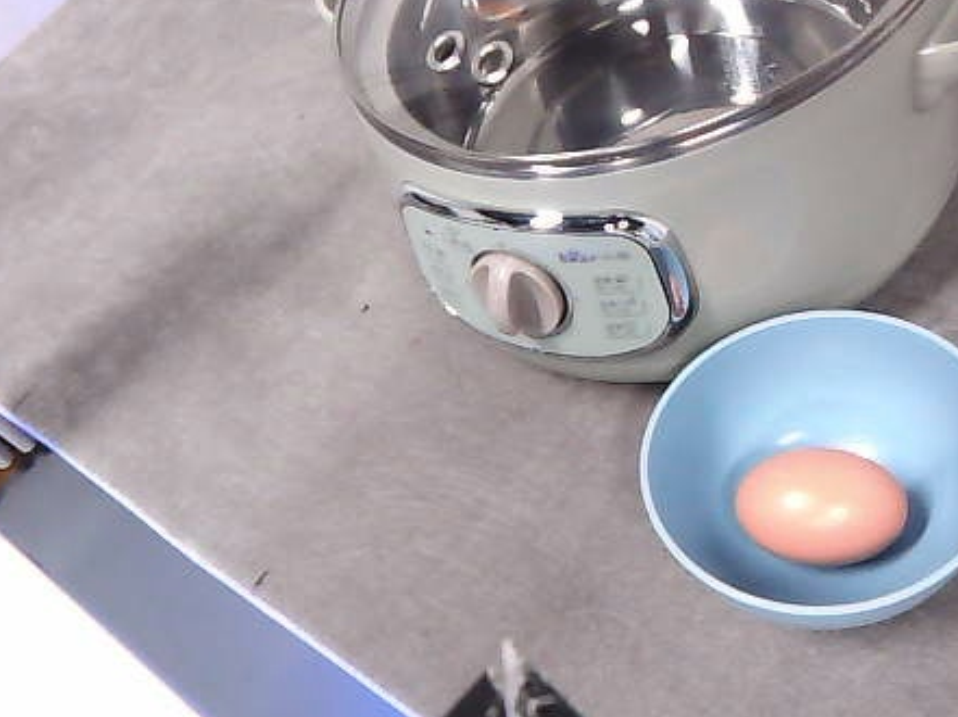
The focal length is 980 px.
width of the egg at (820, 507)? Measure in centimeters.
Edge to edge, the egg at (820, 507) spans 4.2 cm.

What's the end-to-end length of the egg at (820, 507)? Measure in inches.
In real life, the egg at (820, 507) is about 2.4 in long.

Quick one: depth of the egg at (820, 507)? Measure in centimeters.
The egg at (820, 507) is at a depth of 34.5 cm.

